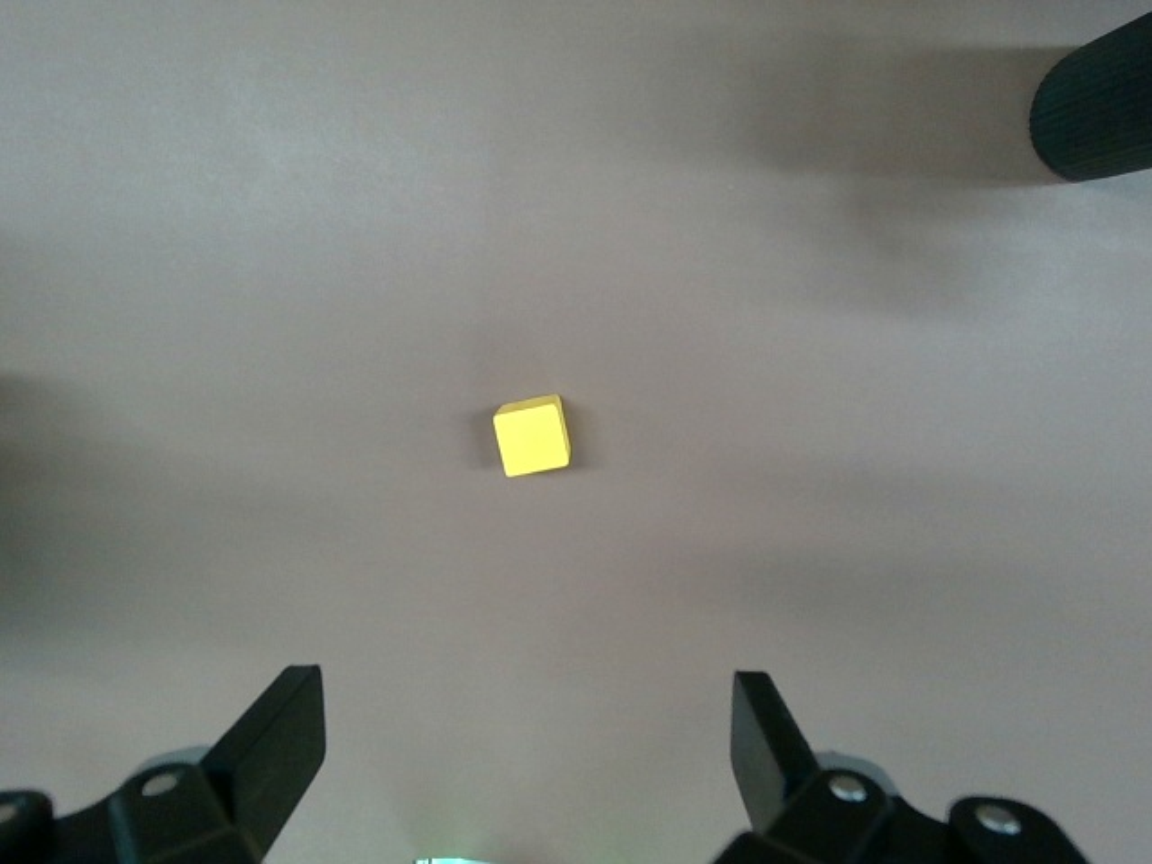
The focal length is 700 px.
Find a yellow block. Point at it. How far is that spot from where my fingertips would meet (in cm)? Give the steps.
Where the fingertips would meet: pixel (534, 688), depth ≈ 16.4 cm
Yellow block: pixel (530, 427), depth ≈ 52.4 cm
Forward = object depth - fingertip depth = 52.4 - 16.4 = 36.0 cm
Right of the fingertips ≈ -2.7 cm
Down from the fingertips ≈ -6.5 cm
Distance = √(forward² + right² + down²) = √(36.0² + (-2.7)² + (-6.5)²) = 36.7 cm
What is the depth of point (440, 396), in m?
0.570
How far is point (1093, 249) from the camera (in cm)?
53.8
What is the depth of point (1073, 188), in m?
0.528
